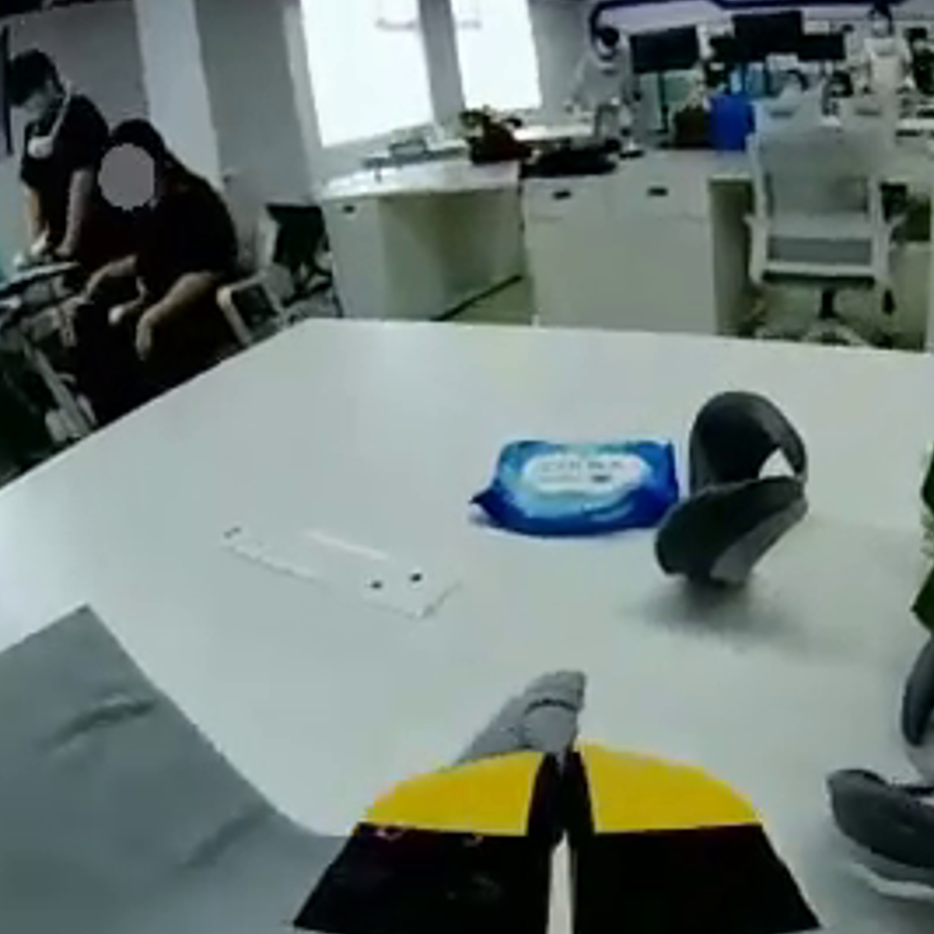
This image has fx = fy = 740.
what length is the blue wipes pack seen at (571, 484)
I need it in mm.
about 167 mm
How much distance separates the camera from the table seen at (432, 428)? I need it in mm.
about 850 mm
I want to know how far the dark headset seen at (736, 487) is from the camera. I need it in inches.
about 18.3 in
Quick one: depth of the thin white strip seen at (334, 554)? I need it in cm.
about 63.4 cm
